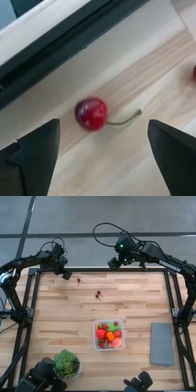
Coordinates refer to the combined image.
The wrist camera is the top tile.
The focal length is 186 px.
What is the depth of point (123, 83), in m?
0.142
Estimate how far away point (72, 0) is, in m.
0.131
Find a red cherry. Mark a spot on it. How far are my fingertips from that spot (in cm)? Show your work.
Where the fingertips would meet: at (105, 127), depth ≈ 11.0 cm
Red cherry: at (91, 114), depth ≈ 12.6 cm
Forward = object depth − fingertip depth = 12.6 − 11.0 = 1.6 cm
Right of the fingertips ≈ -0.8 cm
Down from the fingertips ≈ -0.6 cm
Straight-line distance = √(forward² + right² + down²) = √(1.6² + (-0.8)² + (-0.6)²) = 1.9 cm
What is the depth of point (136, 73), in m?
0.143
